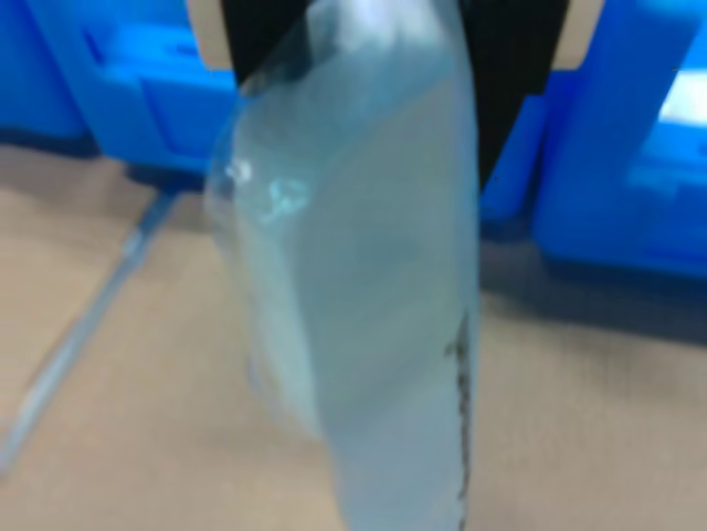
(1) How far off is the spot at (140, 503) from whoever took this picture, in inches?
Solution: 7.1 inches
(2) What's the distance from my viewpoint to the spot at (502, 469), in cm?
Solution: 18.7 centimetres
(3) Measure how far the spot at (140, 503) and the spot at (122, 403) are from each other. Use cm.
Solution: 3.1 centimetres
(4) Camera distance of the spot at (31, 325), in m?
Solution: 0.215 metres
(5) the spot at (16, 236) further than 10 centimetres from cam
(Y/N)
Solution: Y
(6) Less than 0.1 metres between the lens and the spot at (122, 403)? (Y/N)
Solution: N
